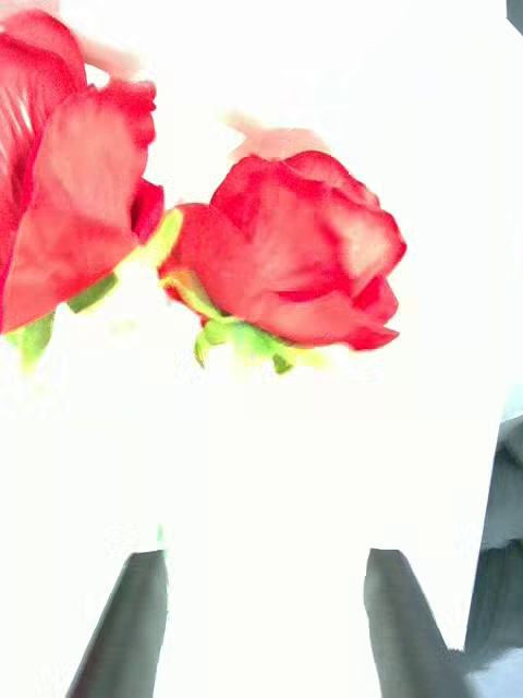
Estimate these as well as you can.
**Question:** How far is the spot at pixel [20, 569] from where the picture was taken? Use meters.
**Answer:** I'd say 0.168 m.

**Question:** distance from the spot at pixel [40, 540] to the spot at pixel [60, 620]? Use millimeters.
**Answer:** It comes to 38 mm.

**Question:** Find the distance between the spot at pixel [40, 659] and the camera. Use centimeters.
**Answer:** About 17.6 cm.

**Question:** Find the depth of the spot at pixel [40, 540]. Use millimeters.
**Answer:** Estimated at 171 mm.

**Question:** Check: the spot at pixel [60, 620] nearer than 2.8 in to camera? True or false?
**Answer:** false

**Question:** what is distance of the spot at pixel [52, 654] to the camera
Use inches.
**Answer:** I'd say 7.0 in.

